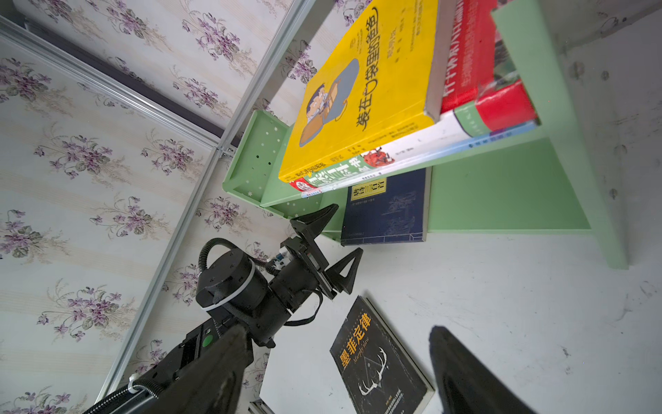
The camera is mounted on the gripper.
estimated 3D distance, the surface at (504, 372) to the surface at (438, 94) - 0.35 metres
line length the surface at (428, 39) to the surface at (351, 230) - 0.35 metres
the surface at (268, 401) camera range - 0.68 metres
